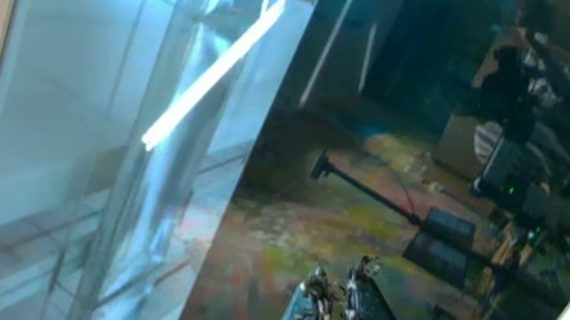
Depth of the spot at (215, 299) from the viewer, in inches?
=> 81.3
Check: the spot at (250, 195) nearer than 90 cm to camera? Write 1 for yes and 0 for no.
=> 0
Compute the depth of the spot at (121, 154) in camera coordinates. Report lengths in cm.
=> 140.7
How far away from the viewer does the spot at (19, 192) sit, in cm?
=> 115.4
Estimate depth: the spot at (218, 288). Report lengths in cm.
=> 210.7
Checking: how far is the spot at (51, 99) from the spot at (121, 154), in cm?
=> 33.8
